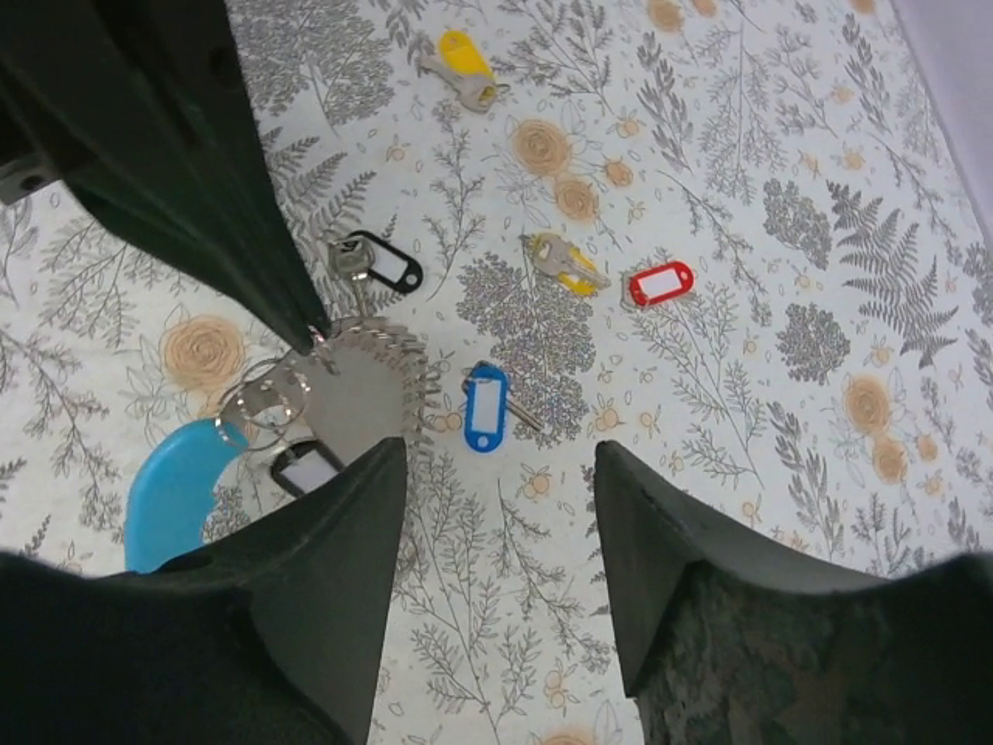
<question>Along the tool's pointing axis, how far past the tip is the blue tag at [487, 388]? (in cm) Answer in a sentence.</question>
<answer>It's 13.6 cm.</answer>
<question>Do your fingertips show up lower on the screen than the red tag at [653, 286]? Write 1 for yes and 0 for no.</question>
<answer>1.</answer>
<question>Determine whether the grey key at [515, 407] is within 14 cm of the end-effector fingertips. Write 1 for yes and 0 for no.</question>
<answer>0</answer>
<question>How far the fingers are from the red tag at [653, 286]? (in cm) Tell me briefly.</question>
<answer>27.0 cm from the fingertips.</answer>
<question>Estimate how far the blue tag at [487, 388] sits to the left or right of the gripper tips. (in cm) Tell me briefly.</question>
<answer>Should be 0.8 cm to the left.</answer>
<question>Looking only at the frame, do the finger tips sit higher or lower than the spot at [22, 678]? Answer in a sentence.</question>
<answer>The finger tips are higher in the frame.</answer>
